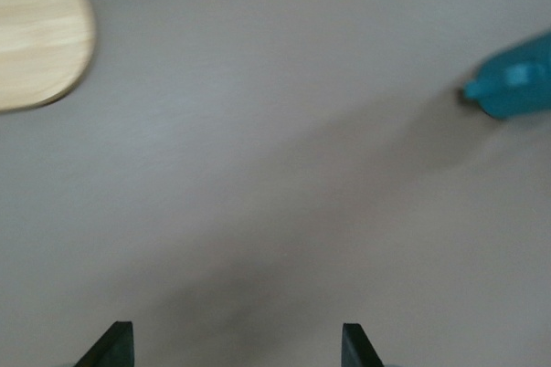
How far sideways must you move the gripper to be aligned with the cup?
right: 10.0 in
How far ahead of the fingertips is the cup, measured along the gripper's pointing direction?
7.5 in
